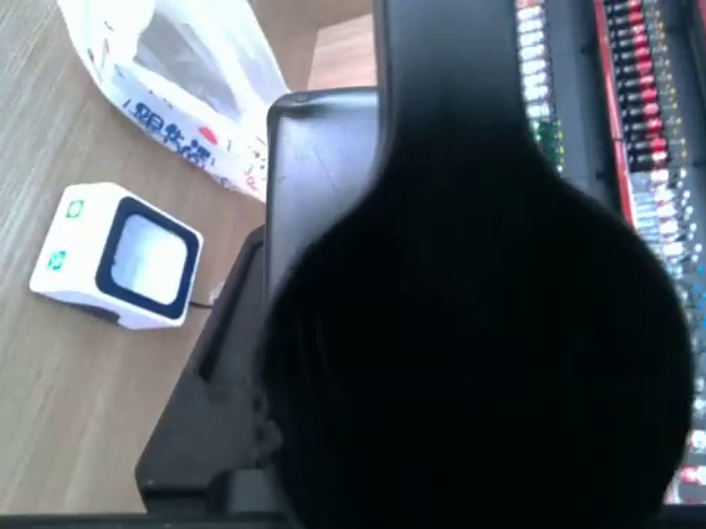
(1) Which one is deeper in the image, pixel (37, 503) or pixel (168, 97)?
Solution: pixel (168, 97)
(2) Depth estimate for pixel (109, 75), please. Write numbers in words.
Solution: forty-one centimetres
(3) is pixel (115, 472) further away than 20 centimetres from cam
Solution: yes
(4) Compared with pixel (55, 501), is pixel (131, 99) closer to the camera?
Solution: no
(5) distance from camera to pixel (143, 93)? Write numbers in words.
Solution: forty-three centimetres
